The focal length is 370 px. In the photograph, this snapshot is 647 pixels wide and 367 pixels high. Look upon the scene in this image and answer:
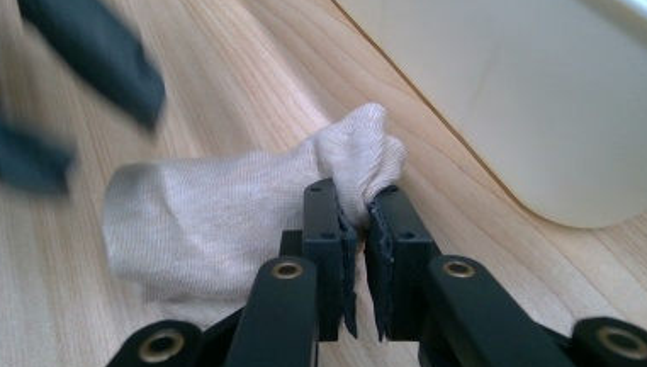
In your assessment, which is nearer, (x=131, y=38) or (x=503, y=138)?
(x=131, y=38)

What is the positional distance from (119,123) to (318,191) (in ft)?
0.39

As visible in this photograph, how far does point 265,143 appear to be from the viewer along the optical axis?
152 mm

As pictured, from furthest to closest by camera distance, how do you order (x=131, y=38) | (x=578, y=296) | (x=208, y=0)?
(x=208, y=0)
(x=578, y=296)
(x=131, y=38)

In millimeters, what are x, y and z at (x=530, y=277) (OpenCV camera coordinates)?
(69, 31, 122)

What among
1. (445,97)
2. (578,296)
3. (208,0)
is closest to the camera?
(578,296)

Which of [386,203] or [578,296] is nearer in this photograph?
[386,203]

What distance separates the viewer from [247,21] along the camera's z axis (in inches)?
7.56

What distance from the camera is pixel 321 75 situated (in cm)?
17.1

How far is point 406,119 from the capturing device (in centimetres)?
15.7

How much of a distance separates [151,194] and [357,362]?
76mm

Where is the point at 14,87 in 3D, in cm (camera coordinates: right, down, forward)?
(-14.5, -4.5, 17.1)

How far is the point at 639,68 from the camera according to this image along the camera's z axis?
7.6 centimetres

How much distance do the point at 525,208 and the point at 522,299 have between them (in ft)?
0.11

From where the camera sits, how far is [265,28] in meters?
0.19

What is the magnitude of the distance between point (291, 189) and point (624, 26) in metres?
0.08

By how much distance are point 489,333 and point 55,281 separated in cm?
13.6

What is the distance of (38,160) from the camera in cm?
7.0

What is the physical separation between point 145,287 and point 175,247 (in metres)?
0.04

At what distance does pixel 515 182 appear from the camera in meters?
0.13

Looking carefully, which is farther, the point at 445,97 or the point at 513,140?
the point at 445,97

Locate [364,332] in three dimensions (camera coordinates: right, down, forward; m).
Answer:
(0.012, 0.046, 0.113)

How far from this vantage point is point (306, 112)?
0.16 meters
